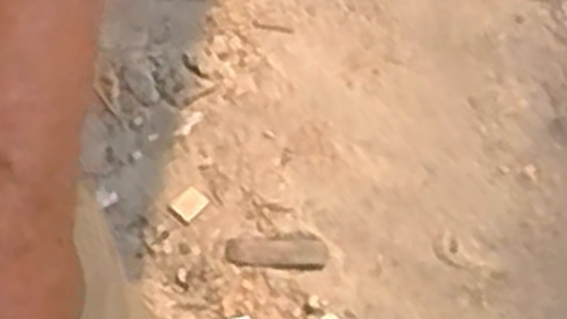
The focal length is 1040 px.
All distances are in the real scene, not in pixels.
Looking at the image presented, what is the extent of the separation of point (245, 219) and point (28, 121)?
1070 millimetres

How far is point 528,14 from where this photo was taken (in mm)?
1508

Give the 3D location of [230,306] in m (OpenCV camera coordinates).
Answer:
(-0.067, 0.182, 1.300)

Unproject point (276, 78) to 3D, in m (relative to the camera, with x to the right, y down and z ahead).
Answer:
(-0.010, -0.111, 1.419)

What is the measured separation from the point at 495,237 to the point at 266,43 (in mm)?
401

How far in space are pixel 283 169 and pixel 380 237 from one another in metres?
0.152

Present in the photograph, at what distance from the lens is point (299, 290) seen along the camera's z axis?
51.32 inches

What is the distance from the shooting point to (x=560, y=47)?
149.5 centimetres

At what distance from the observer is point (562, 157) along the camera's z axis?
1.411 m

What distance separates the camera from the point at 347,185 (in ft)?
4.515

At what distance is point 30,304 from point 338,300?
1052mm

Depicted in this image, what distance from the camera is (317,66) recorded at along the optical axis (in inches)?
56.49

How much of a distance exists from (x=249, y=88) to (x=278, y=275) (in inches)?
10.35

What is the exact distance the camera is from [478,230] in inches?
53.46

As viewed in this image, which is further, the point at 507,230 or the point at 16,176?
the point at 507,230

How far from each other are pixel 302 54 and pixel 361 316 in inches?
14.71

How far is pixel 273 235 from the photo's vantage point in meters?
1.331

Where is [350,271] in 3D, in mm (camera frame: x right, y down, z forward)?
(83, 140, 1321)

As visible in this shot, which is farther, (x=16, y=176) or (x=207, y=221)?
(x=207, y=221)

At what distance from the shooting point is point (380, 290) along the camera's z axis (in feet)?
4.311
